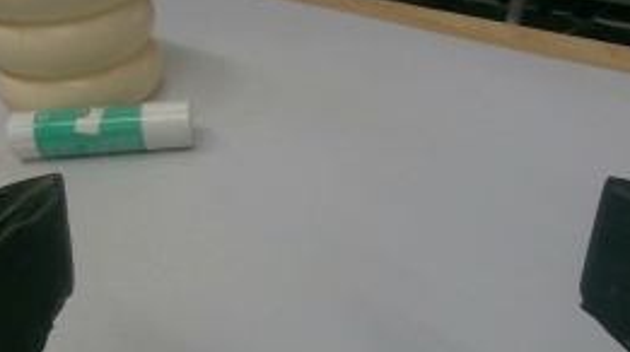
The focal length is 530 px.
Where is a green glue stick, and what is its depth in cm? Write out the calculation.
Location: (150, 126)
Edge pixels: (8, 137), (188, 123)
Span in the image = sqrt((188 - 8)^2 + (137 - 123)^2) = 181 px
True span: about 9.5 cm
Distance from the camera = focal length * true span / span in the image = 530 * 9.5 / 181 = 27.8 cm
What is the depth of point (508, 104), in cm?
32.1
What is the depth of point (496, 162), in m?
0.28
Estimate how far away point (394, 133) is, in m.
0.30
